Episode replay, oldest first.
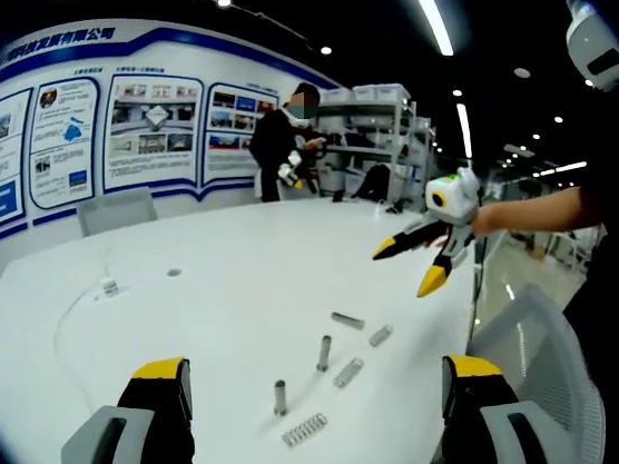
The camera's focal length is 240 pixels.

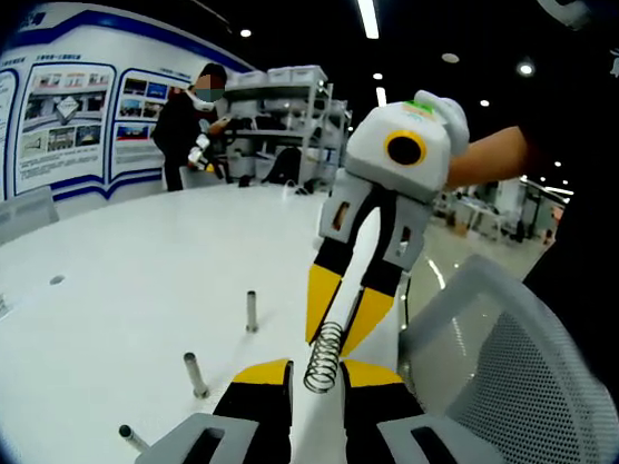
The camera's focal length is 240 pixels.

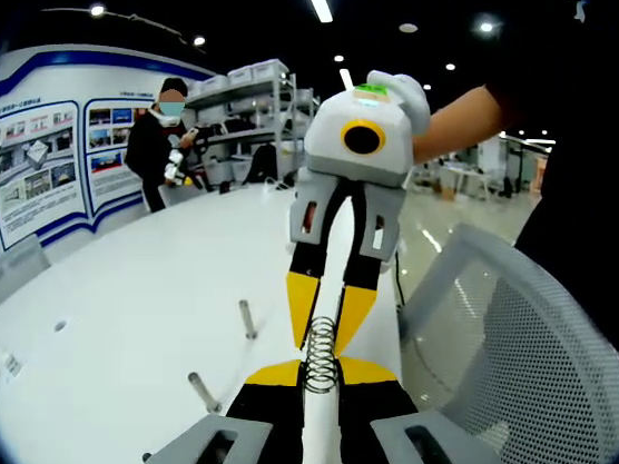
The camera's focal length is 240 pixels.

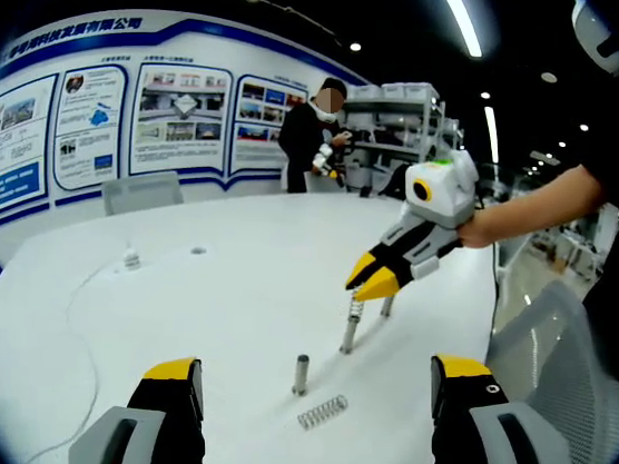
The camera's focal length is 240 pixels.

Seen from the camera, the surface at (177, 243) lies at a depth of 55.6 cm.
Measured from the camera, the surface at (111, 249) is 46.9 cm away.
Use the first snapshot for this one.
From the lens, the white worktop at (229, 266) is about 56.6 cm away.
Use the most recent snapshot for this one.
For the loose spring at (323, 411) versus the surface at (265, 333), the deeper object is the surface at (265, 333).
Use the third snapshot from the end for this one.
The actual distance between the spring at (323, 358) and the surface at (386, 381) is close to 5.4 cm.
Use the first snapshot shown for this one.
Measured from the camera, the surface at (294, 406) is 22.1 cm away.
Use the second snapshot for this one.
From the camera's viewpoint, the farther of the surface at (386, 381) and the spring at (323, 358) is the spring at (323, 358).
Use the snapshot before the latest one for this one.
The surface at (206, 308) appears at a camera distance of 34.8 cm.
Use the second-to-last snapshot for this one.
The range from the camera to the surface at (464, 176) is 446.4 cm.
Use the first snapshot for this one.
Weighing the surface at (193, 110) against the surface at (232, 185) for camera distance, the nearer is the surface at (193, 110).
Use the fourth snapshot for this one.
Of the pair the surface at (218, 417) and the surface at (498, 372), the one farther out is the surface at (498, 372).
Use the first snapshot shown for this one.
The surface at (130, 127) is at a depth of 146.3 cm.
